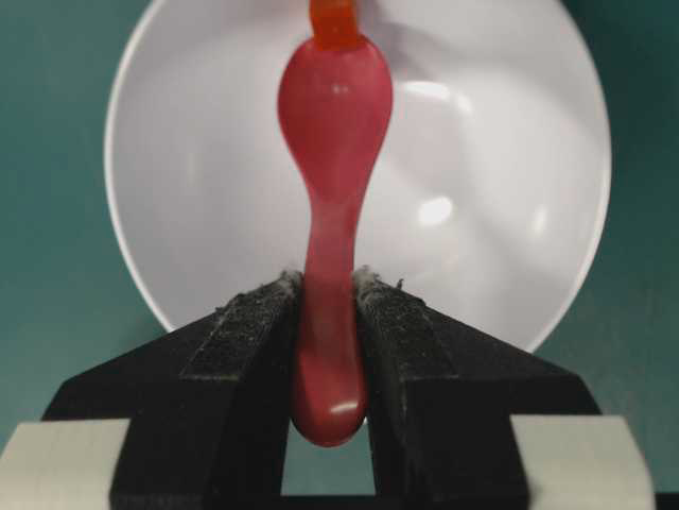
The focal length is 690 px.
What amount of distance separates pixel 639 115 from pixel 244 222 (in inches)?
5.93

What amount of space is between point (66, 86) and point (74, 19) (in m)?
0.027

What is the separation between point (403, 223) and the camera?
0.862 feet

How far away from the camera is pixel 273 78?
249 millimetres

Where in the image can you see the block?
[334,21]

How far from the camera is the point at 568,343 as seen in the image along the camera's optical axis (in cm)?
27.4

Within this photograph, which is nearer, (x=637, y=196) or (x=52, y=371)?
(x=637, y=196)

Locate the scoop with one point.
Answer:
(334, 112)

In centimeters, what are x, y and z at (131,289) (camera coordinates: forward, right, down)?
(30.1, -8.9, 1.1)

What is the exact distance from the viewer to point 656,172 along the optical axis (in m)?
0.255

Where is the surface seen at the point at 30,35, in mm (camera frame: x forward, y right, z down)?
(285, -126, -95)

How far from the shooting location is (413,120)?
254 millimetres

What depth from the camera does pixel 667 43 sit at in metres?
0.245

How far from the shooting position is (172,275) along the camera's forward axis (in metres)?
0.233

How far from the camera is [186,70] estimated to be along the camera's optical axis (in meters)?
0.227

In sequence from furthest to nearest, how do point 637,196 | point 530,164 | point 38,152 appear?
1. point 38,152
2. point 637,196
3. point 530,164

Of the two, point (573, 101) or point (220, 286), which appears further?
point (220, 286)

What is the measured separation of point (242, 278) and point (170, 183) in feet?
0.141

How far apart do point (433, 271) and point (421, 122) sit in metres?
0.055
